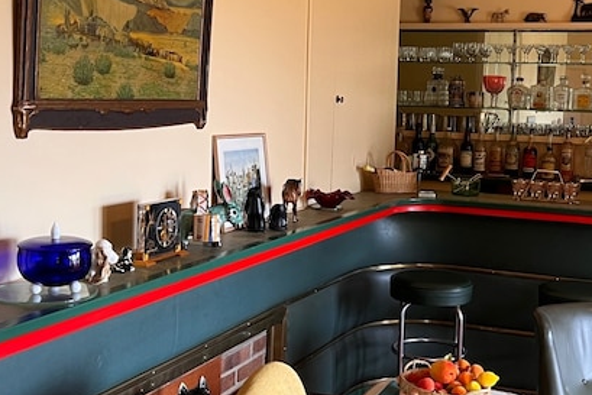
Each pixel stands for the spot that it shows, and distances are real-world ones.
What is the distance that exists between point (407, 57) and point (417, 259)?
6.60ft

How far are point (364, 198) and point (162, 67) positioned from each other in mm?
2040

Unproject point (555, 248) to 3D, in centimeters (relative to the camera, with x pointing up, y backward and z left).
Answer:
(-28, -505, -142)

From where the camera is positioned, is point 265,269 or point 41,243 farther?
point 265,269

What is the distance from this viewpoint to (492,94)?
6.54 meters

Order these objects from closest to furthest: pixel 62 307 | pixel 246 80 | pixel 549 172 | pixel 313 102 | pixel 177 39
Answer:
pixel 62 307
pixel 177 39
pixel 246 80
pixel 313 102
pixel 549 172

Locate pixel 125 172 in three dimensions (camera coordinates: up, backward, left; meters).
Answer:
(0.09, -3.23, 0.59)

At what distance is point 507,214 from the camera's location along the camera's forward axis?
5082 mm

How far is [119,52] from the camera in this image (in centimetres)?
305

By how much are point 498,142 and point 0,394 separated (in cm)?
489

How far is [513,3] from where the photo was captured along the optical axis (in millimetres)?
6662

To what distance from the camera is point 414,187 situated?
218 inches

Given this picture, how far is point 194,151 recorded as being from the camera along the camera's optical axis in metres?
3.66

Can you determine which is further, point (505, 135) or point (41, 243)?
point (505, 135)

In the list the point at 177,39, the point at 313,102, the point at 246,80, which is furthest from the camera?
the point at 313,102

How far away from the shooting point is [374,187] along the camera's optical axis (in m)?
5.51

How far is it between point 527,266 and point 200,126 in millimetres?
2302

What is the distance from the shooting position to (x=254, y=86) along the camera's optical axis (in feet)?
13.4

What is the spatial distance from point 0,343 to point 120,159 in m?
1.05

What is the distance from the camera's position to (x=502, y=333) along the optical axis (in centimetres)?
516

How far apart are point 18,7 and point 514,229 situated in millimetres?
3264

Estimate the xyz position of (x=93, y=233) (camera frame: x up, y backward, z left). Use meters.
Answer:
(-0.12, -3.10, 0.67)
